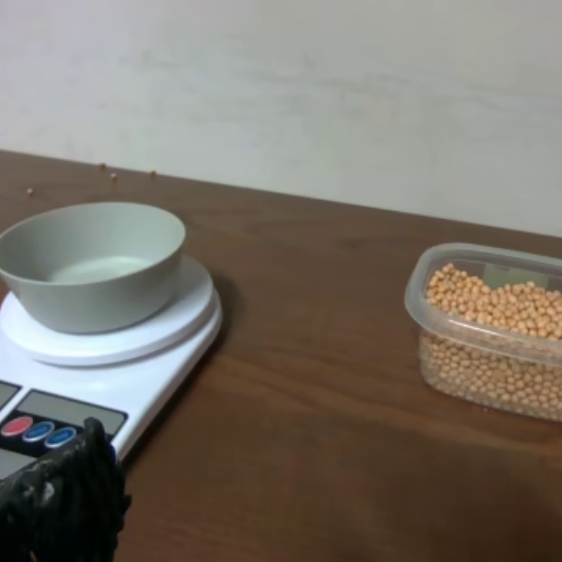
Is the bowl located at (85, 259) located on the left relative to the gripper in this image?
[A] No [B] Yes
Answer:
B
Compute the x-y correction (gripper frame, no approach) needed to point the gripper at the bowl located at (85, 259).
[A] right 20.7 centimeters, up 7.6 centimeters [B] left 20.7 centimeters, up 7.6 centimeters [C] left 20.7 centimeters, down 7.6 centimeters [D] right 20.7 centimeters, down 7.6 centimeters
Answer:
C
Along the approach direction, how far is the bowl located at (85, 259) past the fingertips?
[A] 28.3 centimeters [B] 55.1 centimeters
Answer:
A
